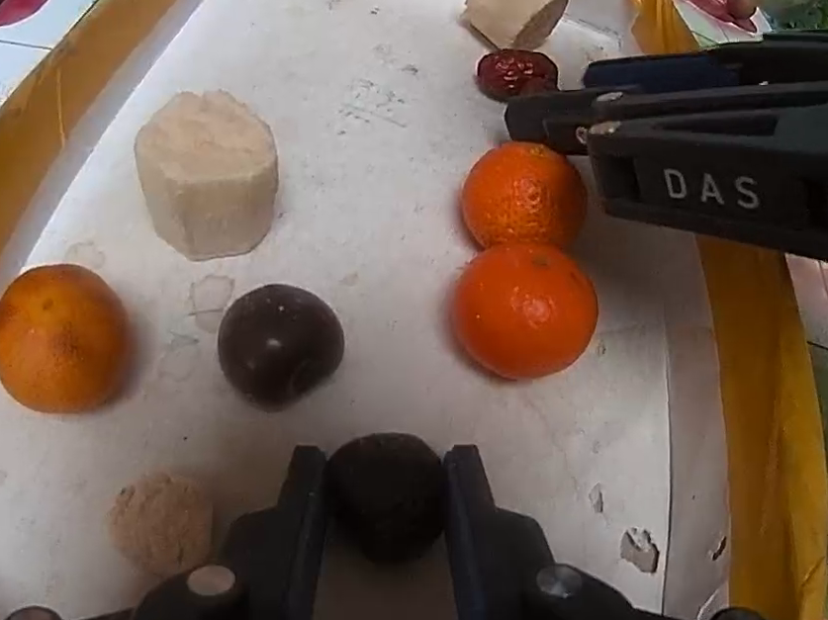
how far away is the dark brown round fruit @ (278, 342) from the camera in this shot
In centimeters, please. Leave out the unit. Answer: 12.5
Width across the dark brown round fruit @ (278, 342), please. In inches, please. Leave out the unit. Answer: 1.1
